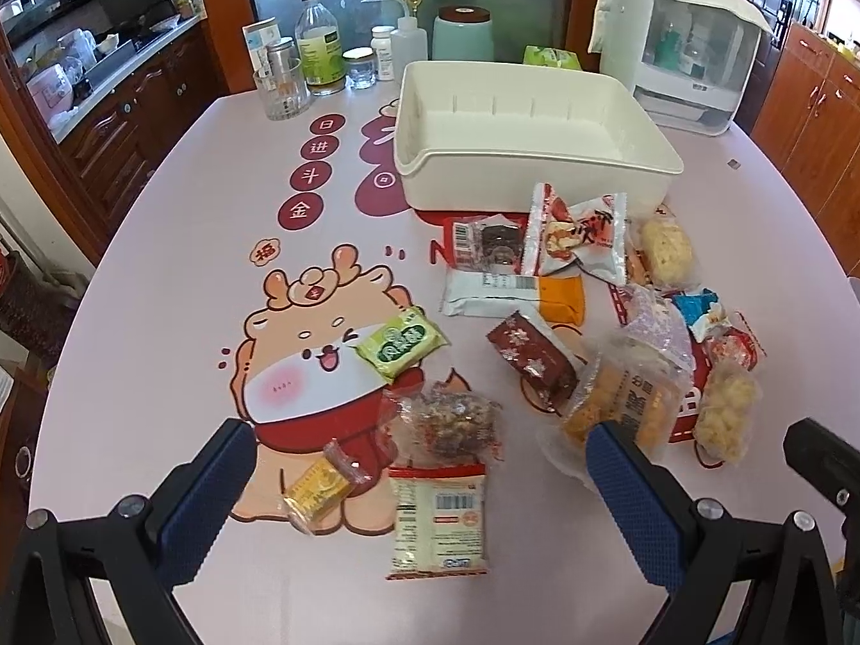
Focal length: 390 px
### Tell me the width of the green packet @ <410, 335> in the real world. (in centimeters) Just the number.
4.1

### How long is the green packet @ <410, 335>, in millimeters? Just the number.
59

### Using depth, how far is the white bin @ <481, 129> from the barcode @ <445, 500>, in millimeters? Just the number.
470

